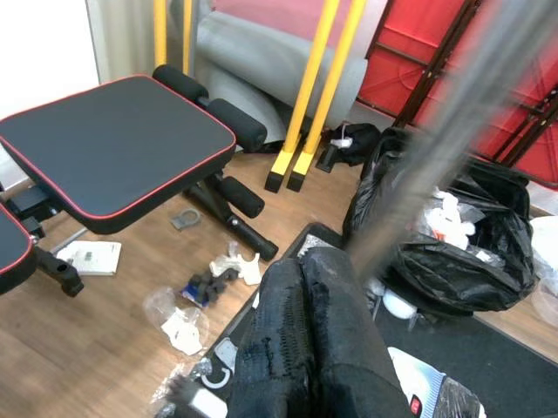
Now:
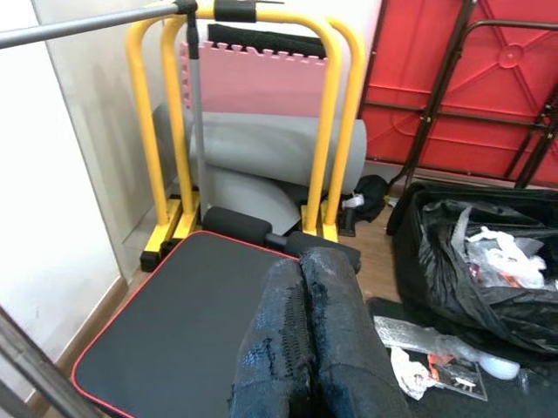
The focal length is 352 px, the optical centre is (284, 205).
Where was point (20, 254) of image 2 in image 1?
[12, 66]
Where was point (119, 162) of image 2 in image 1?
[133, 36]
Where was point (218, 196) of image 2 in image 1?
[210, 92]
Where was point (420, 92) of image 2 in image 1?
[431, 46]
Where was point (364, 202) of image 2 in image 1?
[350, 145]
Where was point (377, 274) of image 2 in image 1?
[332, 207]
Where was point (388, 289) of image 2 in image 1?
[336, 222]
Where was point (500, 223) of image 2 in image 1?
[456, 188]
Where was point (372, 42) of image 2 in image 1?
out of view
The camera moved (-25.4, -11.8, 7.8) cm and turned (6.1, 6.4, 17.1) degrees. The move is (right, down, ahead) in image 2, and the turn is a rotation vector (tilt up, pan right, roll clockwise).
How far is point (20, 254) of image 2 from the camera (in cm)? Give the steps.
Same point in image 1: (12, 66)
Lens distortion: small
Corrected for the turn = (12, 66) rotated by (-6.1, -6.4, -17.1) degrees = (-75, 193)
Shift in x = -75 - 20 = -95 px
Pixels from centre = -75 - 284 = -359 px
Depth = (focal length · move right - pixels from centre · move ahead) / shift = (352 · (-25.4) - (-359) · 7.8) / (-95) = (-8940.8 - (-2800.2)) / (-95) = -6140.6 / (-95) = 64.6 cm
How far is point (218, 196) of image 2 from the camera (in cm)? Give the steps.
Same point in image 1: (210, 92)
Lens distortion: small
Corrected for the turn = (210, 92) rotated by (-6.1, -6.4, -17.1) degrees = (146, 161)
Shift in x = 146 - 218 = -72 px
Pixels from centre = 146 - 284 = -138 px
Depth = (focal length · move right - pixels from centre · move ahead) / shift = (352 · (-25.4) - (-138) · 7.8) / (-72) = (-8940.8 - (-1076.4)) / (-72) = -7864.4 / (-72) = 109.2 cm
